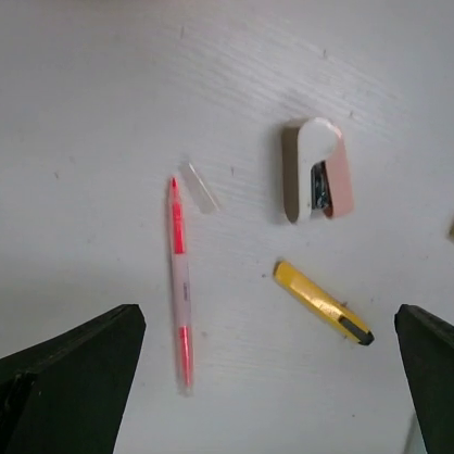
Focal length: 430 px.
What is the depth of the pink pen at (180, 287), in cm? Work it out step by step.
Physical span ~ 14.3 cm
Edges: (175, 178), (185, 390)
Span in pixels = sqrt((185 - 175)**2 + (390 - 178)**2) = 212 px
Depth = focal length * physical span / span in pixels = 430 * 14.3 / 212 = 29.0 cm
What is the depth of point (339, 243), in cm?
30.6
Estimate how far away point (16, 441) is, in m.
0.082
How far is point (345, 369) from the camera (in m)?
0.340
